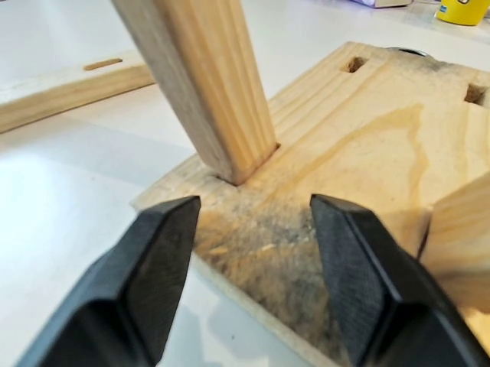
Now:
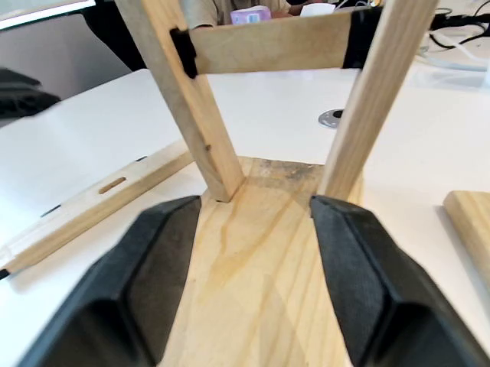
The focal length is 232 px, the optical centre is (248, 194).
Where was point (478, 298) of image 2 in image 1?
out of view
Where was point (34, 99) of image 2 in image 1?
out of view
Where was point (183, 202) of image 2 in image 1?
on the gripper
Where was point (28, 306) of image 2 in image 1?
out of view
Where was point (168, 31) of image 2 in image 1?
out of view
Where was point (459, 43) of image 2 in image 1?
out of view
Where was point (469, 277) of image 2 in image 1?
out of view
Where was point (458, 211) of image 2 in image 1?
out of view
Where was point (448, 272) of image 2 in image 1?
out of view
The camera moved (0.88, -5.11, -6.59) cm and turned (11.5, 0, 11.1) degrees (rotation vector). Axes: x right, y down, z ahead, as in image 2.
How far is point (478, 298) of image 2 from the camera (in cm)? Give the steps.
Match in image 1: out of view, so can't triangulate
Depth by eye ≈ 13.5 cm
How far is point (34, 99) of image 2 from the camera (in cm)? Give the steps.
Match in image 1: out of view, so can't triangulate
Depth by eye ≈ 21.1 cm
